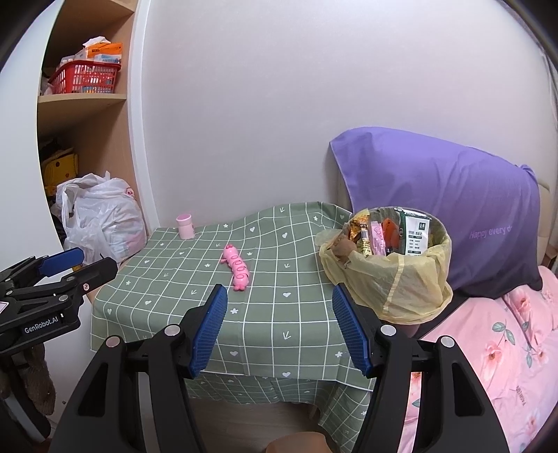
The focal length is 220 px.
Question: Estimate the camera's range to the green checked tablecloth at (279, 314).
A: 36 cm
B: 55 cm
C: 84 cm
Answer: A

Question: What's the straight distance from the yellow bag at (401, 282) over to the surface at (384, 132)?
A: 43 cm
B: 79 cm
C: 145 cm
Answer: A

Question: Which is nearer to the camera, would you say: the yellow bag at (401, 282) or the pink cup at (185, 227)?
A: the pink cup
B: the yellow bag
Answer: B

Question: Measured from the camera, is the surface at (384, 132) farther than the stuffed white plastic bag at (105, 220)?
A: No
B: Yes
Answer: B

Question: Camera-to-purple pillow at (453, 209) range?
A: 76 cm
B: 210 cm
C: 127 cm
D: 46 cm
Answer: D

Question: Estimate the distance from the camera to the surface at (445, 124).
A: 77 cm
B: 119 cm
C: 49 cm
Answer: C

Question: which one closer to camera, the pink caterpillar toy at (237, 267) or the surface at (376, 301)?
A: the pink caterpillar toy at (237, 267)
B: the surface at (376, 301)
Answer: B

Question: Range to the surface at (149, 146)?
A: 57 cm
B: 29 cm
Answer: A

